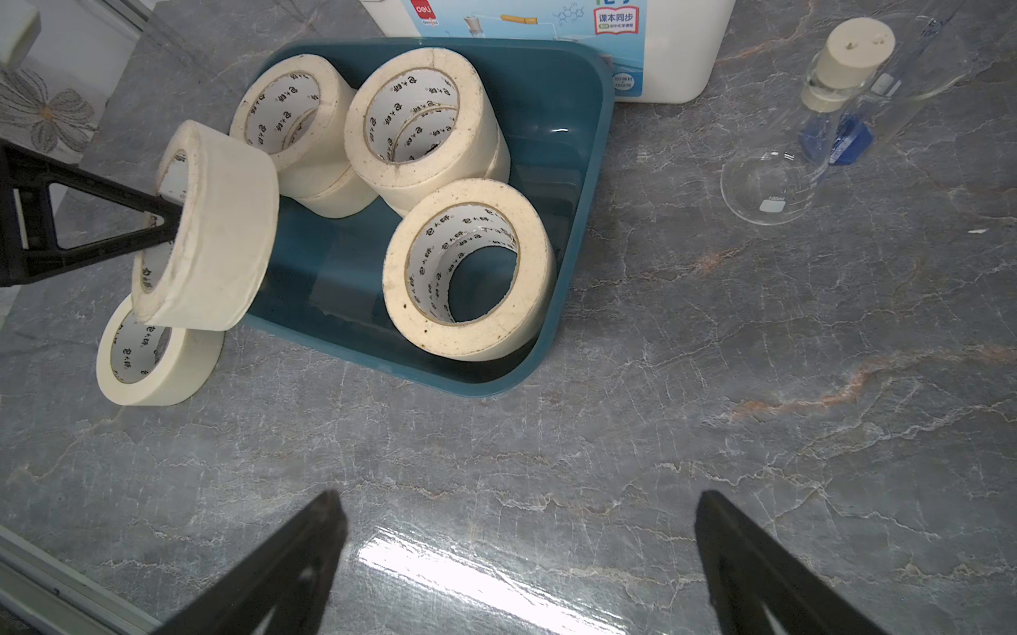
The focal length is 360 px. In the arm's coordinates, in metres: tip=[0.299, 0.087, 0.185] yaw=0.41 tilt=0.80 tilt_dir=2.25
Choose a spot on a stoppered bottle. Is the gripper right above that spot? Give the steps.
Stoppered bottle: at (847, 66)
Spot straight below the gripper: (581, 459)
Offset right in the picture ~ 0.139 m
Offset up in the picture ~ 0.167 m
Picture right, in the arm's axes = (cos(yaw), sin(yaw)) = (cos(0.41), sin(0.41)) = (0.917, 0.399)
Picture up, in the arm's axes = (-sin(yaw), cos(yaw)) = (-0.399, 0.917)
Move = offset right * picture right + offset up * picture up = 0.139 * (0.917, 0.399) + 0.167 * (-0.399, 0.917) = (0.061, 0.209) m
Goal = tip + move = (0.299, 0.087) + (0.061, 0.209) = (0.360, 0.296) m
Distance to move = sqrt(0.061**2 + 0.209**2) = 0.218 m
Lined up (within 0.02 m)? 0.218 >= 0.02, so no
